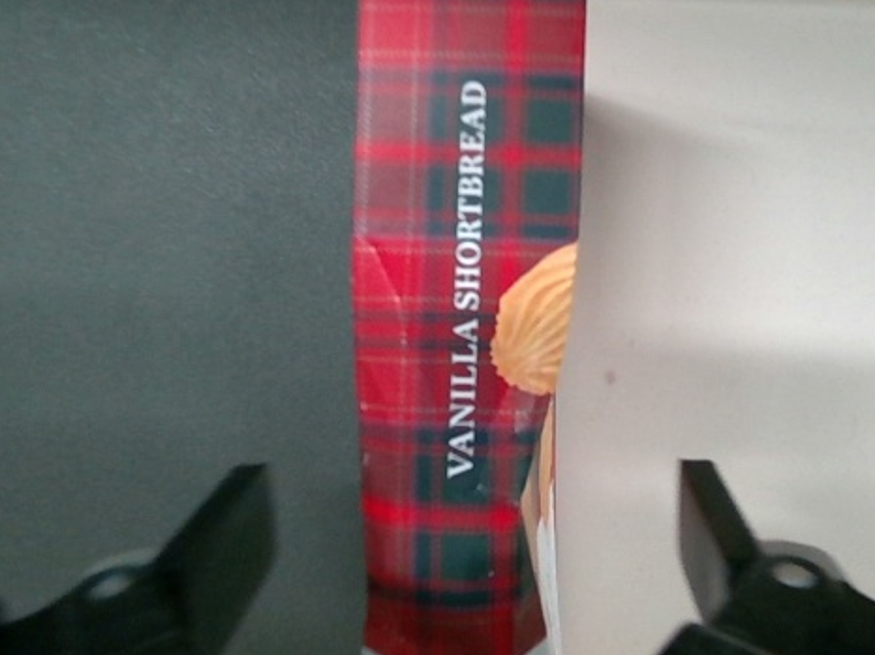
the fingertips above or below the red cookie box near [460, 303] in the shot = below
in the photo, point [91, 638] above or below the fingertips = below
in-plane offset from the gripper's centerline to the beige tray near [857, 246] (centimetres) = right 11.6 and up 3.9
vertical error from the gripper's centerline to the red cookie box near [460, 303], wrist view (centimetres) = up 4.6
